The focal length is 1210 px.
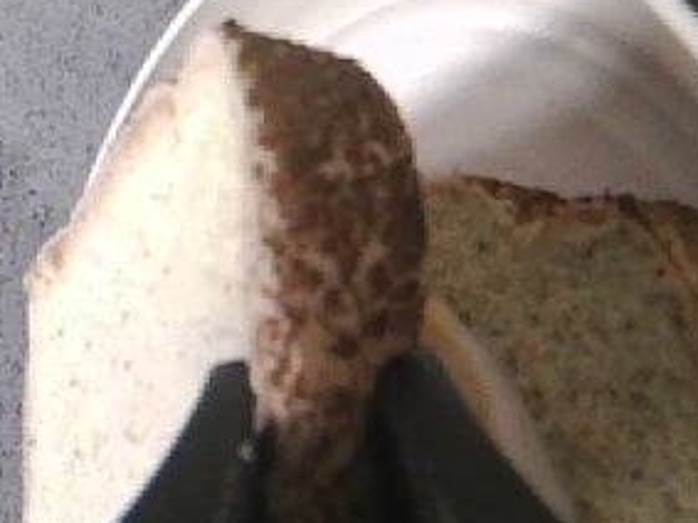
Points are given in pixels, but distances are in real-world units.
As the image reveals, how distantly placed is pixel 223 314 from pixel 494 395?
0.132 feet

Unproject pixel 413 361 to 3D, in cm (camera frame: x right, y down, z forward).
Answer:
(0.6, 0.9, 10.8)

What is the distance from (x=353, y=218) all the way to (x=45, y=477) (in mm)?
115

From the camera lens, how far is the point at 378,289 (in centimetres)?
10.6

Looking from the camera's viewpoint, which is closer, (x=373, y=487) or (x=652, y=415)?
(x=373, y=487)

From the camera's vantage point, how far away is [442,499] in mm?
88

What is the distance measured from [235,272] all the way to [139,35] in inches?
7.69

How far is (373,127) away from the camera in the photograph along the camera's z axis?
0.366ft

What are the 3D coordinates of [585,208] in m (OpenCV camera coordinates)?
(0.029, -0.007, 0.151)

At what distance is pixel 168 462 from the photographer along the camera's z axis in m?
0.095

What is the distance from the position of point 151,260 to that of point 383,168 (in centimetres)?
5.6

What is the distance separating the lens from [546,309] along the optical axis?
15.5 centimetres

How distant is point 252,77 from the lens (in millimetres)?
113

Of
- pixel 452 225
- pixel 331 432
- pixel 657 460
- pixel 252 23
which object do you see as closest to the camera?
pixel 331 432

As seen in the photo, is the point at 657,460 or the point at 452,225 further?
the point at 452,225

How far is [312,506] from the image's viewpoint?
0.100 m

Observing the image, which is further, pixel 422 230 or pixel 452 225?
pixel 452 225

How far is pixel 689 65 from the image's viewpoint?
0.134m

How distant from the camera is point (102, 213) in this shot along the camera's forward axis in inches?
6.95

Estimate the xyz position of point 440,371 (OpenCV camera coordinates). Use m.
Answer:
(0.008, 0.010, 0.112)

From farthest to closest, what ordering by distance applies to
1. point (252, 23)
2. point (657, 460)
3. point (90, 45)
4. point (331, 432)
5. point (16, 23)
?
point (16, 23) → point (90, 45) → point (252, 23) → point (657, 460) → point (331, 432)

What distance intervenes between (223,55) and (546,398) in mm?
63

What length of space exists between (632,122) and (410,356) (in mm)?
70
